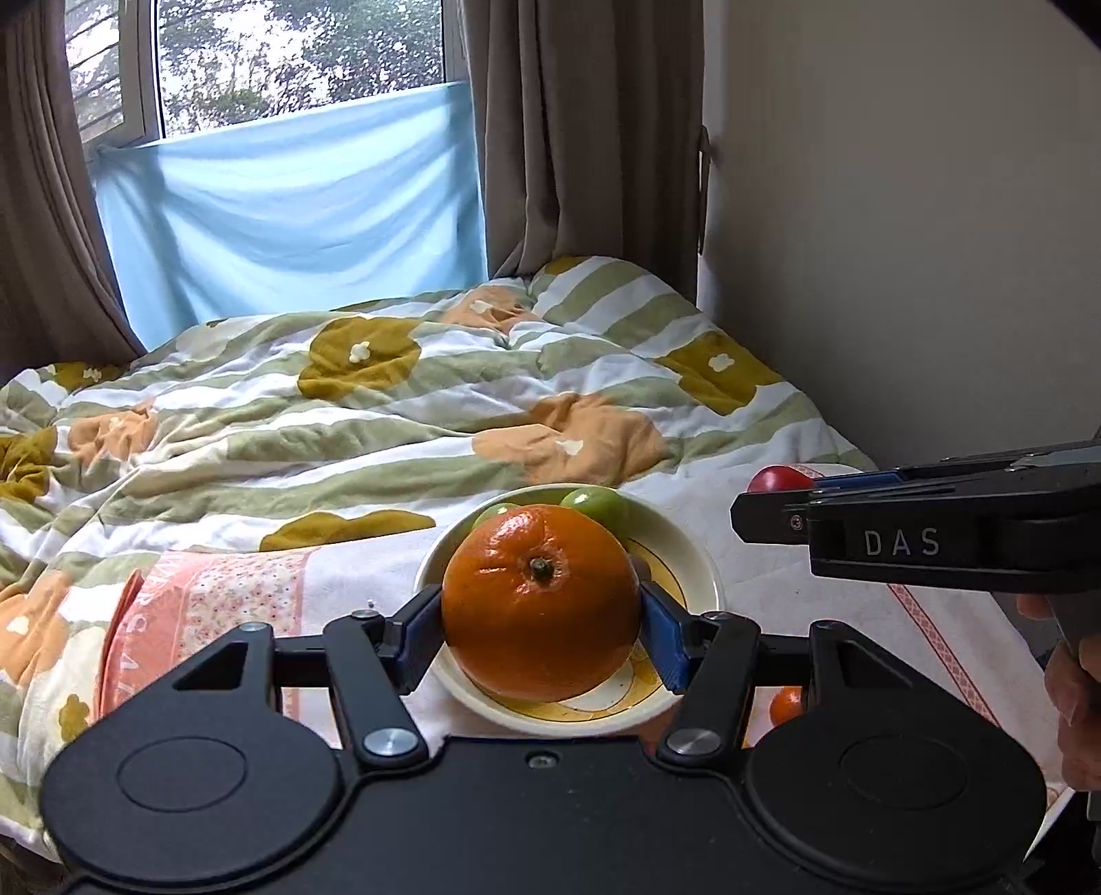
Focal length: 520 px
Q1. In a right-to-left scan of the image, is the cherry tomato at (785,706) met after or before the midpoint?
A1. Before

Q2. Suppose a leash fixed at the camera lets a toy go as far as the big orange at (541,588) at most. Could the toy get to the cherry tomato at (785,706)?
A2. No

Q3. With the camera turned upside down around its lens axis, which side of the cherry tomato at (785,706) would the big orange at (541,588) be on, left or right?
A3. Right

